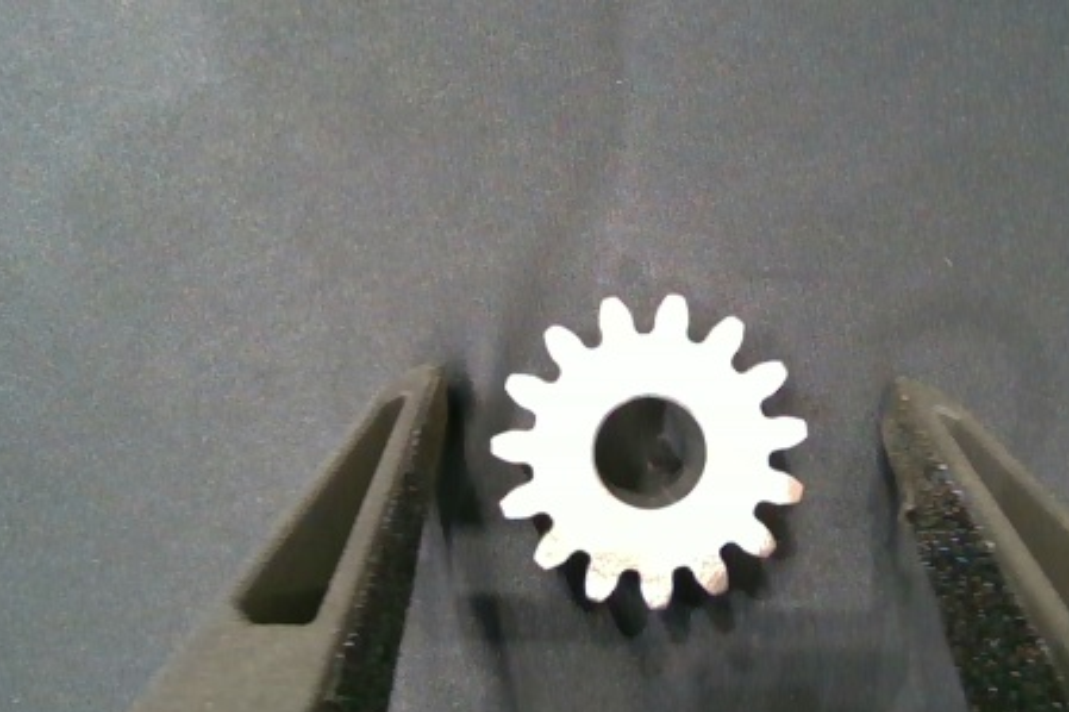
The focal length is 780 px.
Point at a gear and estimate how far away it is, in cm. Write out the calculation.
Position in the image: (655, 532)
Edges: (494, 439), (767, 460)
Span in pixels = √((767 − 494)² + (460 − 439)²) = 274 px
Actual span ≈ 3.8 cm
Depth = focal length × actual span / span in pixels = 780 × 3.8 / 274 = 10.8 cm
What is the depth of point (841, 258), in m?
0.125
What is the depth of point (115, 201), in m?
0.122
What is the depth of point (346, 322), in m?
0.124
